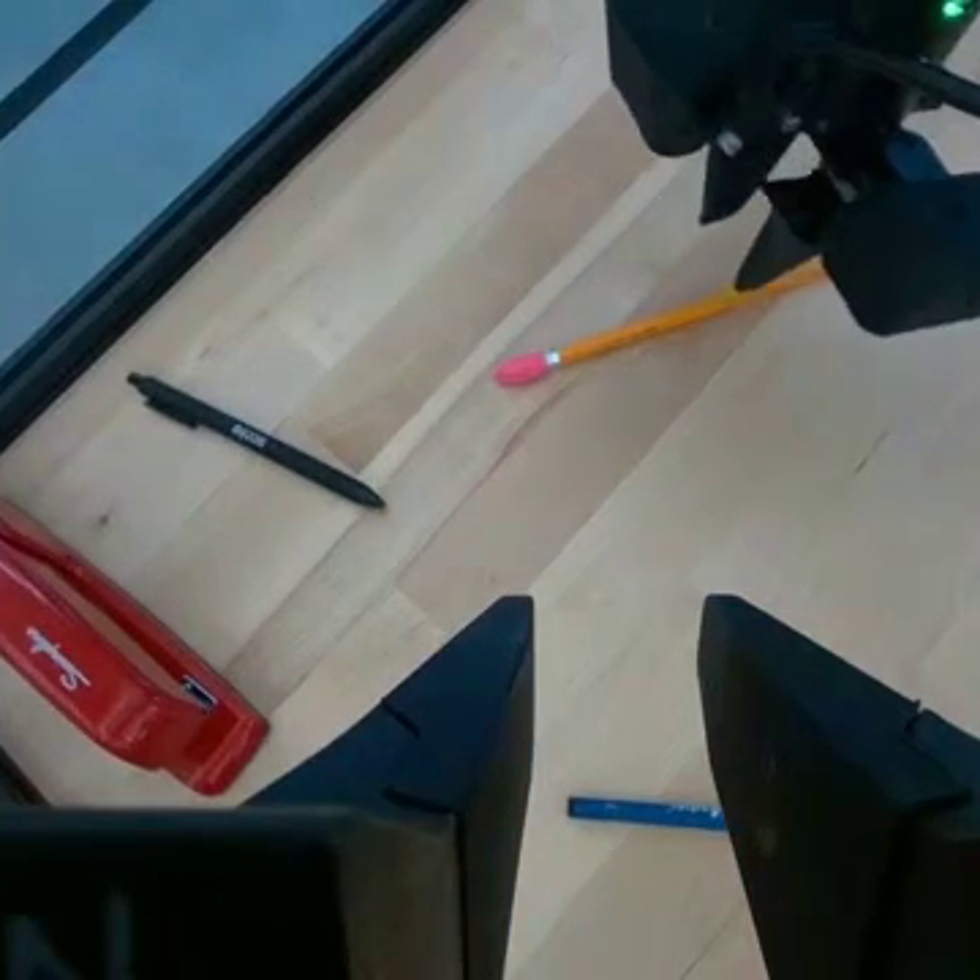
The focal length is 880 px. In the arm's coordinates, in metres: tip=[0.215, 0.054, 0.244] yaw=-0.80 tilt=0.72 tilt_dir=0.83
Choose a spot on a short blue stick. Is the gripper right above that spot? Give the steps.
Short blue stick: at (643, 812)
Spot straight below the gripper: (603, 778)
Error right in the image: about 0.015 m
Error up in the image: about -0.013 m
Image right, in the arm's axes = (cos(yaw), sin(yaw)) = (cos(-0.80), sin(-0.80)) = (0.697, -0.717)
Image up, in the arm's axes = (-sin(yaw), cos(yaw)) = (0.717, 0.697)
Move = error right * image right + error up * image up = 0.015 * (0.697, -0.717) + (-0.013) * (0.717, 0.697) = (0.001, -0.020) m
New position = tip + move = (0.215, 0.054) + (0.001, -0.020) = (0.216, 0.034) m
Length of the move = sqrt(0.001^2 + (-0.020)^2) = 0.02002 m
Lined up (within 0.02 m)? 0.02002 >= 0.02, so no
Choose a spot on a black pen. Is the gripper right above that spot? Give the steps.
Black pen: at (259, 445)
Spot straight below the gripper: (603, 778)
Error right in the image: about -0.154 m
Error up in the image: about 0.148 m
Image right, in the arm's axes = (cos(yaw), sin(yaw)) = (cos(-0.80), sin(-0.80)) = (0.697, -0.717)
Image up, in the arm's axes = (-sin(yaw), cos(yaw)) = (0.717, 0.697)
Move = error right * image right + error up * image up = -0.154 * (0.697, -0.717) + 0.148 * (0.717, 0.697) = (-0.001, 0.214) m
New position = tip + move = (0.215, 0.054) + (-0.001, 0.214) = (0.214, 0.268) m
Length of the move = sqrt((-0.001)^2 + 0.214^2) = 0.214 m
Lined up (within 0.02 m)? 0.214 >= 0.02, so no
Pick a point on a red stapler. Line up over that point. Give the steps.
Red stapler: at (66, 641)
Spot straight below the gripper: (603, 778)
Error right in the image: about -0.202 m
Error up in the image: about 0.048 m
Image right, in the arm's axes = (cos(yaw), sin(yaw)) = (cos(-0.80), sin(-0.80)) = (0.697, -0.717)
Image up, in the arm's axes = (-sin(yaw), cos(yaw)) = (0.717, 0.697)
Move = error right * image right + error up * image up = -0.202 * (0.697, -0.717) + 0.048 * (0.717, 0.697) = (-0.106, 0.178) m
New position = tip + move = (0.215, 0.054) + (-0.106, 0.178) = (0.109, 0.232) m
Length of the move = sqrt((-0.106)^2 + 0.178^2) = 0.207 m
Lined up already (within 0.02 m)? 0.207 >= 0.02, so no
